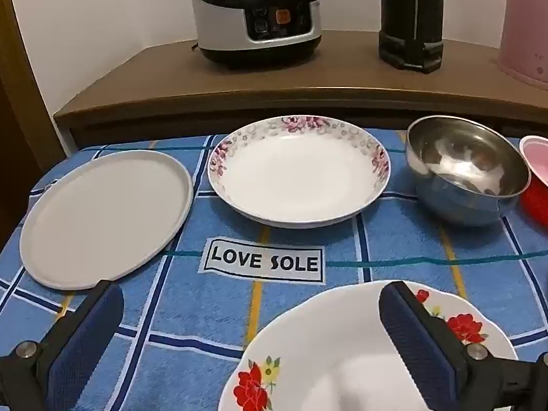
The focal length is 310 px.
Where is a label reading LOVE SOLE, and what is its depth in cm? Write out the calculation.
Location: (264, 261)
Opposite edges: (202, 255), (324, 266)
Apparent span = √((324 − 202)² + (266 − 255)²) = 122 px
Real span ≈ 9.6 cm
Depth = focal length × real span ÷ apparent span = 310 × 9.6 ÷ 122 = 24.4 cm
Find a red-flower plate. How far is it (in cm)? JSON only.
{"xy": [353, 397], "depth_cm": 14.3}
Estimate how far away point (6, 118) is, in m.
0.359
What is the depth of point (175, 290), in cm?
22.2
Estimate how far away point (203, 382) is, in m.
0.165
